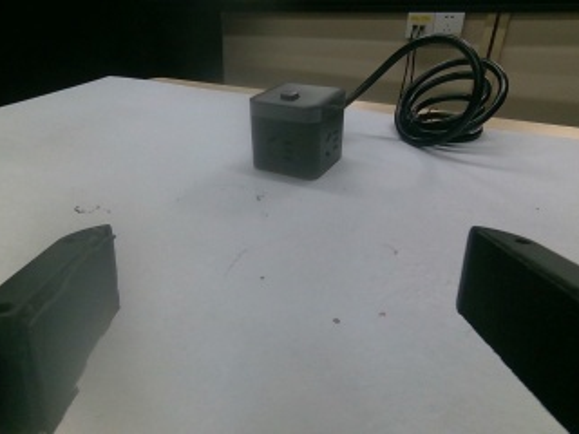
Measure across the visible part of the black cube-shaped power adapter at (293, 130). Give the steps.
Actual size ~ 6.9 cm
Opposite edges: (252, 127), (340, 134)
Size in the image = sqrt((340 - 252)**2 + (134 - 127)**2) = 88 px
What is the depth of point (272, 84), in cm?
167.8
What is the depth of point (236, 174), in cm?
31.7
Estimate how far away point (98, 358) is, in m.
0.172
